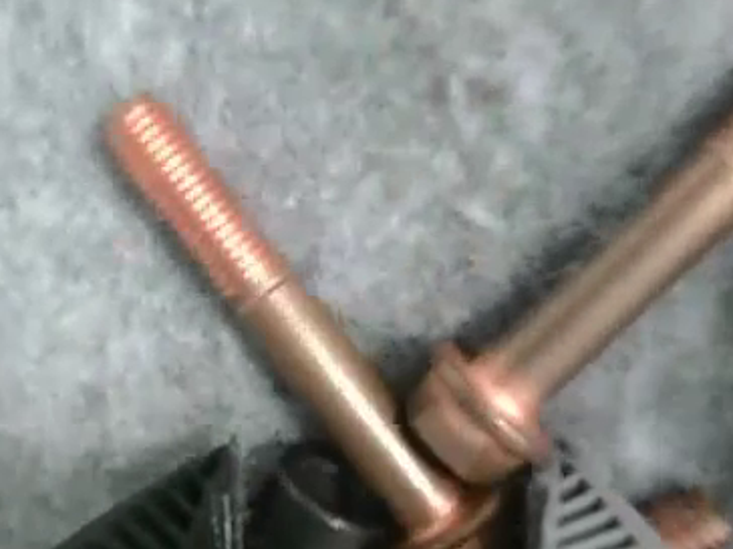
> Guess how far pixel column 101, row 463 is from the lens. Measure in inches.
about 5.2 inches
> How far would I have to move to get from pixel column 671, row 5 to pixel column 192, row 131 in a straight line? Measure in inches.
about 2.3 inches
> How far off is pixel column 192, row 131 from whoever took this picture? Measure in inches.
about 4.7 inches
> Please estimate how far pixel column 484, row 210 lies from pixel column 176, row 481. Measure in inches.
about 2.1 inches
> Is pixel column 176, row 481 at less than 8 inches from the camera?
yes
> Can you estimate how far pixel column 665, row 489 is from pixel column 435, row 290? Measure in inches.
about 1.6 inches
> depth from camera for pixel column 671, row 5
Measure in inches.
about 4.3 inches
